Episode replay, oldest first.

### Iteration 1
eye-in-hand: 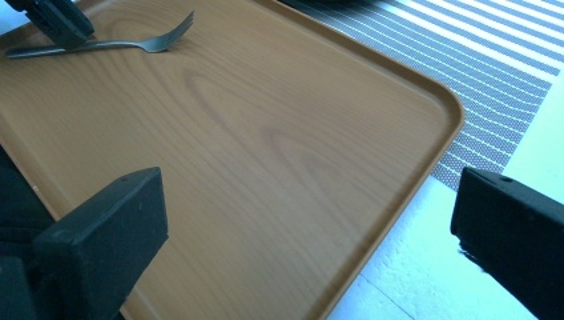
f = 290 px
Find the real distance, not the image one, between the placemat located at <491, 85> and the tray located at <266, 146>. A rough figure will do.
Approx. 20 centimeters
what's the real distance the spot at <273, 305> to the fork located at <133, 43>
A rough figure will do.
Approx. 27 centimeters

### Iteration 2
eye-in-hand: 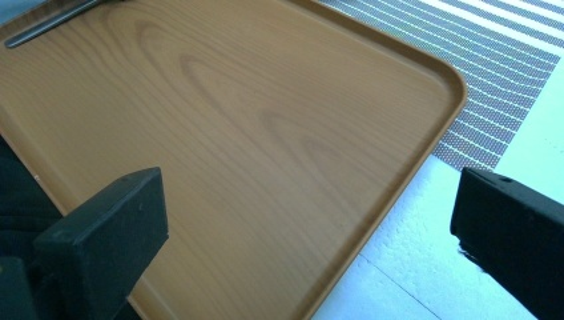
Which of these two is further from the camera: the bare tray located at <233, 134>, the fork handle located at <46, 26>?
The fork handle
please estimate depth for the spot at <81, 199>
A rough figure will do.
Approx. 19 centimeters

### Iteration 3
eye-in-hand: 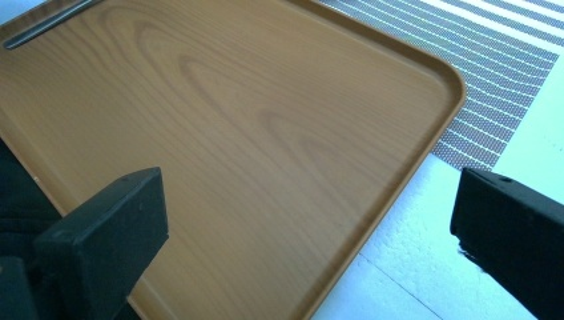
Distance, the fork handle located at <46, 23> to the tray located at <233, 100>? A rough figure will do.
Approx. 23 centimeters
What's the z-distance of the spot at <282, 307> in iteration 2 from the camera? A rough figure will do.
Approx. 16 centimeters
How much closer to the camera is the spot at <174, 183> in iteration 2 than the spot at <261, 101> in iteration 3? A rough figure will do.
3 centimeters
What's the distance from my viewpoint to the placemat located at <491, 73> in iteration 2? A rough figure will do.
Approx. 23 centimeters
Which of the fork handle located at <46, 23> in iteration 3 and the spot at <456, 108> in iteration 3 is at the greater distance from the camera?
The fork handle located at <46, 23> in iteration 3
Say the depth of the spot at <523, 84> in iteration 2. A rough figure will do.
Approx. 23 centimeters
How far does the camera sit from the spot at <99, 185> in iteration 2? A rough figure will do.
Approx. 20 centimeters
